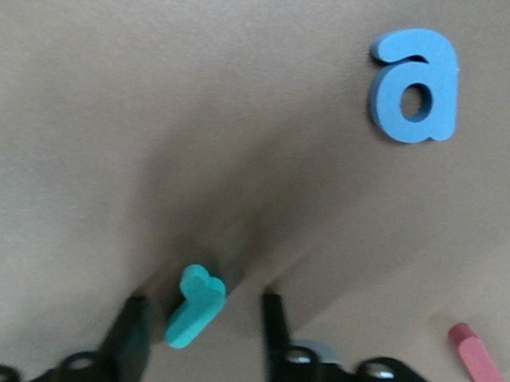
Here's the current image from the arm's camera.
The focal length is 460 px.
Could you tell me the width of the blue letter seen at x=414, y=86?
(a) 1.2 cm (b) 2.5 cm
b
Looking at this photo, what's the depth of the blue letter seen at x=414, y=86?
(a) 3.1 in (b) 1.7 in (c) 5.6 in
c
